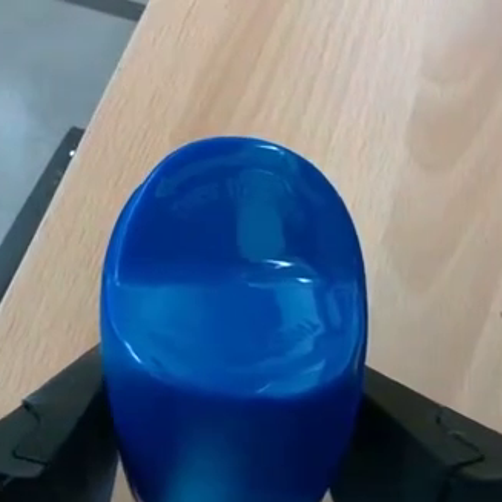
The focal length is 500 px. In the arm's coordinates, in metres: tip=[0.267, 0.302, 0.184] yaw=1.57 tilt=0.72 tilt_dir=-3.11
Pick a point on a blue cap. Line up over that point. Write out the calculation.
Blue cap: at (232, 332)
Where the gripper would land: (224, 367)
Gap right in the image ~ -0.001 m
Gap up in the image ~ -0.004 m
Image right, in the arm's axes = (cos(yaw), sin(yaw)) = (cos(1.57), sin(1.57)) = (0.001, 1.000)
Image up, in the arm's axes = (-sin(yaw), cos(yaw)) = (-1.000, 0.001)
Move = gap right * image right + gap up * image up = -0.001 * (0.001, 1.000) + (-0.004) * (-1.000, 0.001) = (0.004, -0.001) m
New position = tip + move = (0.267, 0.302) + (0.004, -0.001) = (0.271, 0.301) m
Length of the move = sqrt(0.004**2 + (-0.001)**2) = 0.004 m
Lined up to begin with (within 0.02 m)? 0.004 < 0.02, so yes
